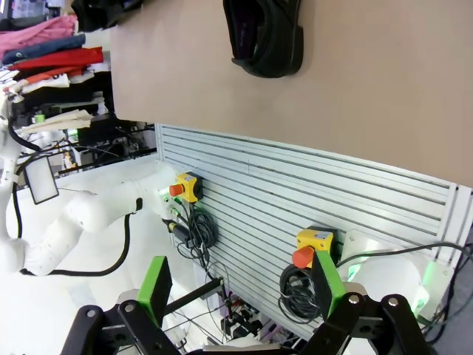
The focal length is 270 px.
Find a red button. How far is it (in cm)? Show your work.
Position in the image: (303, 257)
Edges: (303, 247), (303, 268)
Size in the image = 268 - 247 = 21 px
Real size ~ 4.2 cm
Distance = focal length * real size / size in the image = 270 * 4.2 / 21 = 54.0 cm
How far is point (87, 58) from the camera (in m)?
1.594
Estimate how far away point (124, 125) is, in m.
2.967
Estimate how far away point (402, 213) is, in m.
0.423
